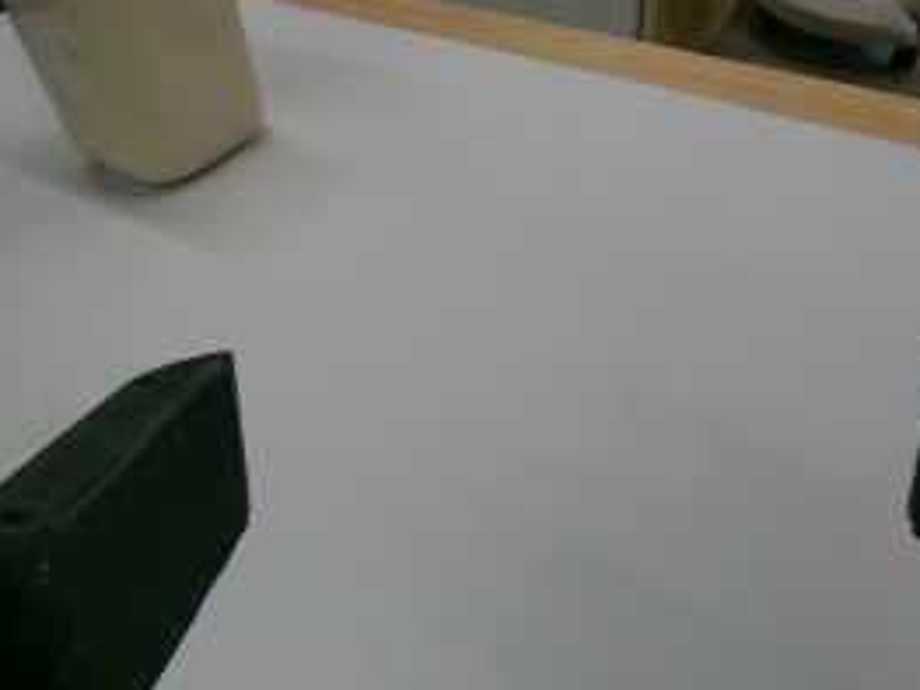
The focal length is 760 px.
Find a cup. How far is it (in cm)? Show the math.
Location: (134, 50)
Edge pixels: (37, 73), (236, 7)
Apparent size = √((236 - 37)² + (73 - 7)²) = 210 px
Physical size ≈ 9.5 cm
Depth = focal length × physical size / apparent size = 760 × 9.5 / 210 = 34.4 cm
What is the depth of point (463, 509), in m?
0.236
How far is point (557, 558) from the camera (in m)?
0.223
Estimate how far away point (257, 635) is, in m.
0.209
